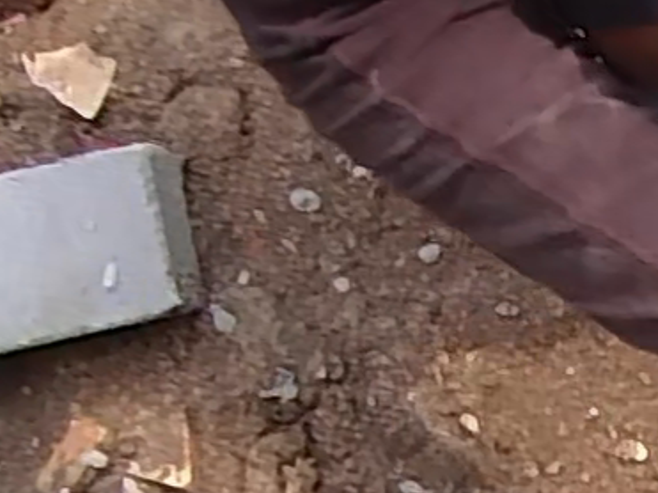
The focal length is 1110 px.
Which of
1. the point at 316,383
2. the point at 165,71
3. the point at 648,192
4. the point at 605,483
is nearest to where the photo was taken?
the point at 648,192

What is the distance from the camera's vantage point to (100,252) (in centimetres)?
62.7

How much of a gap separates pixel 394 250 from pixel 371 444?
11.8 cm

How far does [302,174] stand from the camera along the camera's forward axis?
68.9cm

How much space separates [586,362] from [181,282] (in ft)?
0.761

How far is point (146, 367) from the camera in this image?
66.1 cm

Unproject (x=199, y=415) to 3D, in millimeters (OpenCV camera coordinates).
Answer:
(-72, 95, 640)

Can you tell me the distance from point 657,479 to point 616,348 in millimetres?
75

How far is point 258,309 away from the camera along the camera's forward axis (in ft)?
2.159

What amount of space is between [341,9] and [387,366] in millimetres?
338

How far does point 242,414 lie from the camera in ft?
2.088

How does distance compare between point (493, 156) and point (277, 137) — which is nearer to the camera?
point (493, 156)

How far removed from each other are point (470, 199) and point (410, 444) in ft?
0.995

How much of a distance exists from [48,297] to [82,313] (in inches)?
0.82

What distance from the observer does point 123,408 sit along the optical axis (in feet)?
2.170

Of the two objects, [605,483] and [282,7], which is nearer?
[282,7]

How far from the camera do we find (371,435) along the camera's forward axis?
2.053 feet

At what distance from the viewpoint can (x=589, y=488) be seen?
1.917ft

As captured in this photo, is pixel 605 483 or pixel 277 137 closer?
pixel 605 483

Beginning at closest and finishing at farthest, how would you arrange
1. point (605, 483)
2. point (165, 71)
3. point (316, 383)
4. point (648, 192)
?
1. point (648, 192)
2. point (605, 483)
3. point (316, 383)
4. point (165, 71)

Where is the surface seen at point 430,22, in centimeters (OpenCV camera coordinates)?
(3.1, -6.9, 33.7)

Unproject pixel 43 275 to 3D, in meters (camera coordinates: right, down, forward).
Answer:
(-0.158, 0.016, 0.635)

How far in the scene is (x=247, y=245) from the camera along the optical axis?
679mm
